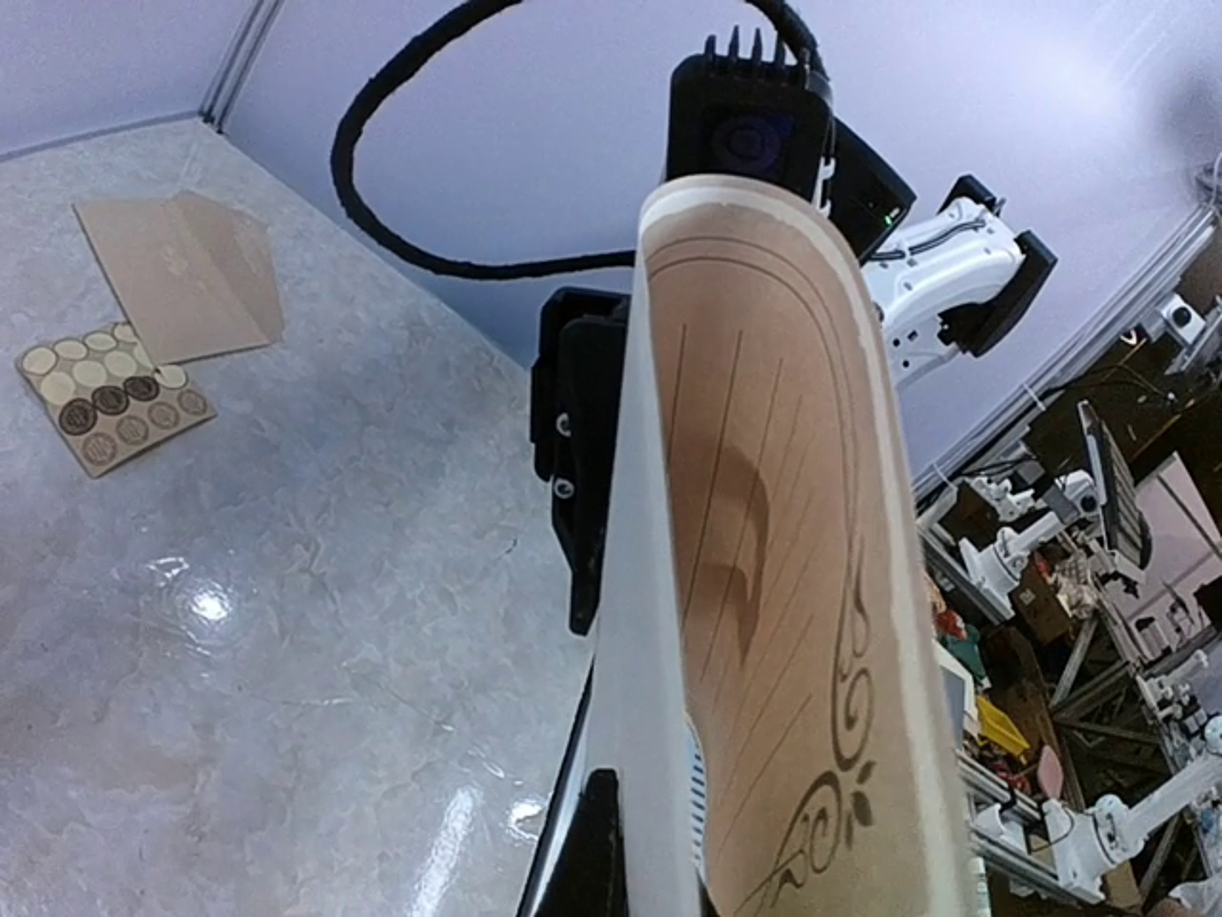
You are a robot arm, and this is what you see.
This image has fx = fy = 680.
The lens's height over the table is 35.9 cm.
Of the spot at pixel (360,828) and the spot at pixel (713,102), the spot at pixel (713,102) is higher.
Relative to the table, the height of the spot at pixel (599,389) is 27.3 cm.
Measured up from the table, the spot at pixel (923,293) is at 35.0 cm.
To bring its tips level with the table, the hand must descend 28.1 cm.
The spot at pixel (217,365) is 0.0 cm above the table.
